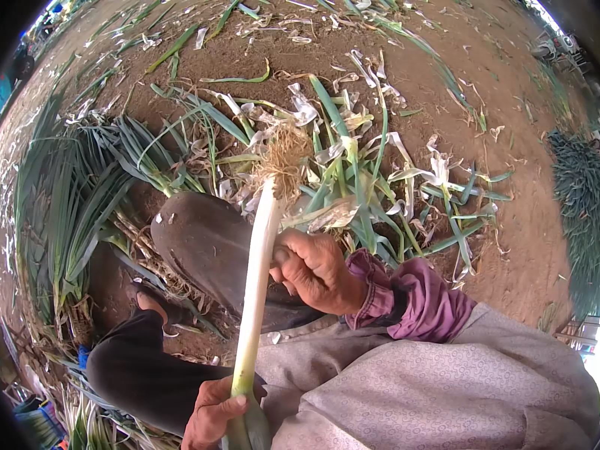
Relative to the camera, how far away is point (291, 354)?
10.86 inches

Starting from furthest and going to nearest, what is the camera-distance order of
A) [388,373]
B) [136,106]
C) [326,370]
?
[136,106] → [326,370] → [388,373]

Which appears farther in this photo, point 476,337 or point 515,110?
point 515,110

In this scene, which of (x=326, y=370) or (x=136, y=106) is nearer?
(x=326, y=370)

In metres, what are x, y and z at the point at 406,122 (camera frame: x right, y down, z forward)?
(0.401, -0.399, 0.756)

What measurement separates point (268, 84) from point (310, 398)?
2.969 ft

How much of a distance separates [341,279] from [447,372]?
0.503 feet

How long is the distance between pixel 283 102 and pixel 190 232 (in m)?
0.648

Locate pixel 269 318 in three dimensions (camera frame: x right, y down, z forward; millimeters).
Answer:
(-45, 131, 304)

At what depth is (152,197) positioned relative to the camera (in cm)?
67.8

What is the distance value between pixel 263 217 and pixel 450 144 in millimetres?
923

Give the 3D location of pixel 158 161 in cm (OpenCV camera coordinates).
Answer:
(-48.3, -21.6, 65.6)

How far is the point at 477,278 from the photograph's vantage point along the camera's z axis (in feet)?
2.442

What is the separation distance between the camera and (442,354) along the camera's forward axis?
6.88 inches

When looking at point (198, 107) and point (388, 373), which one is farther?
point (198, 107)

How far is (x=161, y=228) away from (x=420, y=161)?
830mm

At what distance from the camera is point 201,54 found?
765 mm

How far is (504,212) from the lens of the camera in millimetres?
809

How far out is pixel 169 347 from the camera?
0.628m

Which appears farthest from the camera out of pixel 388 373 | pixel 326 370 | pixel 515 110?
pixel 515 110

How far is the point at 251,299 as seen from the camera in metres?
0.206

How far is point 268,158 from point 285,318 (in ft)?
1.713

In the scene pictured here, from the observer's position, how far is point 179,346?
2.089ft
